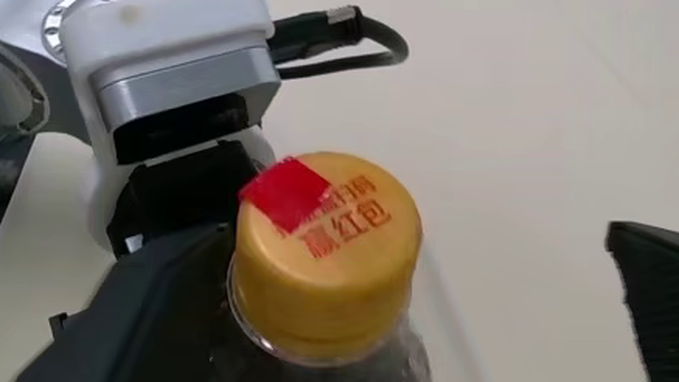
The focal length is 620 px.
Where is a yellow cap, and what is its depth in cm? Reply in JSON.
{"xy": [322, 291], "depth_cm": 8.6}
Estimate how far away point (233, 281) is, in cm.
9.5
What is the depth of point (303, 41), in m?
0.181
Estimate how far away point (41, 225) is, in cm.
32.4
